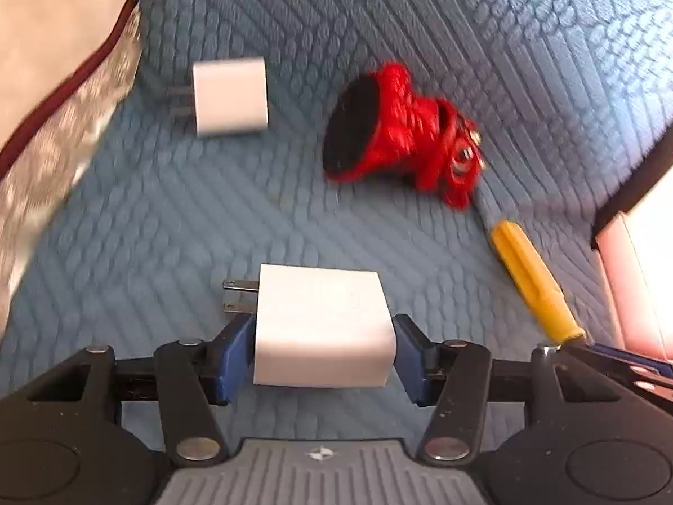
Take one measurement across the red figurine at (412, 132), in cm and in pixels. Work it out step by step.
Real size ≈ 8.8 cm
Edges: (332, 113), (480, 149)
Size in pixels = √((480 - 332)² + (149 - 113)²) = 152 px
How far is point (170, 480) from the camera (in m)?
0.052
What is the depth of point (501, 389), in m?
0.090
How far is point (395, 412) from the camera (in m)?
0.165
